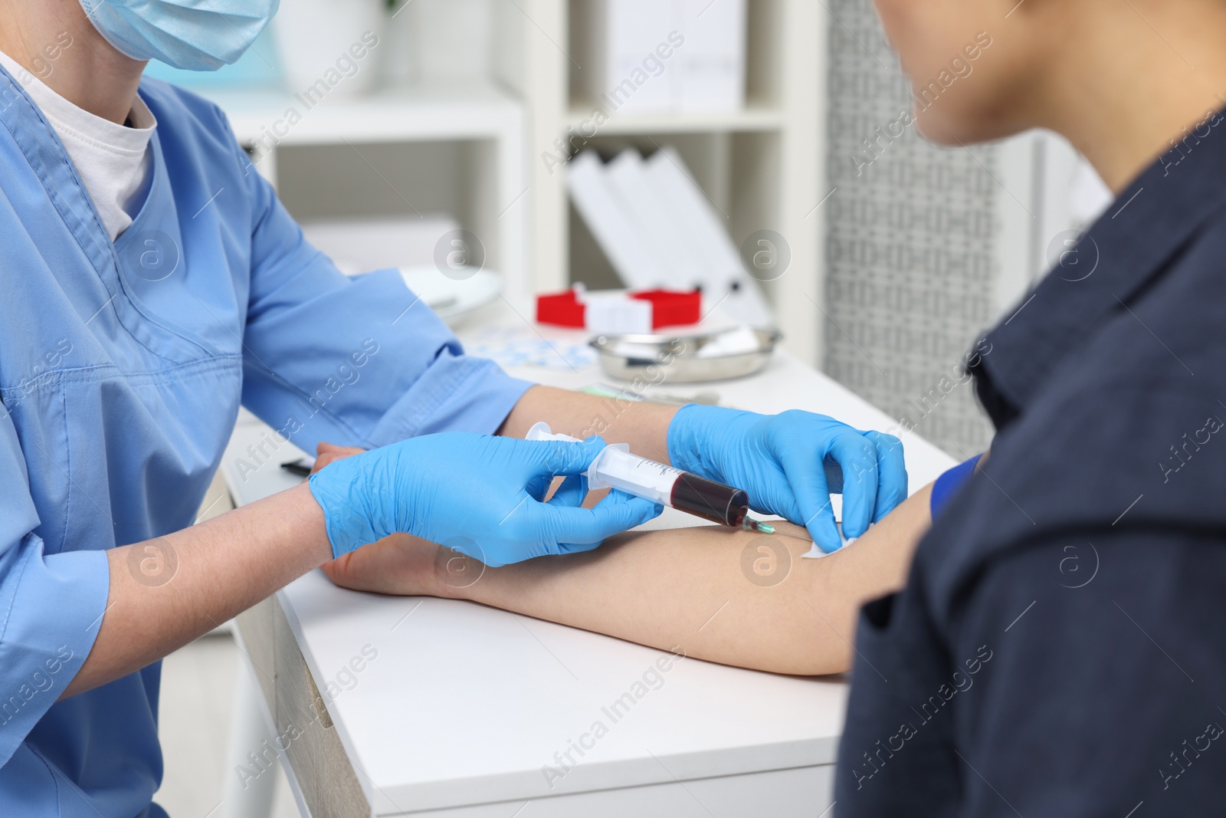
<question>is the camera less than 100cm away from the syringe
Answer yes or no.</question>
<answer>Yes</answer>
<question>what is distance of the white binder on shelf at pixel (662, 231) to the camera
Roughly is fine.</question>
<answer>Around 151cm.</answer>
<question>What's the z-distance of the blue latex glove at pixel (472, 496) from the camera? Roughly is fine.</question>
<answer>It's roughly 75cm from the lens.</answer>
<question>Say the depth of the needle. Roughly is fine.</question>
<answer>Looks like 78cm.</answer>
<question>Depth to the spot at pixel (139, 234), please. Roughly is fine.</question>
<answer>Estimated at 85cm.</answer>
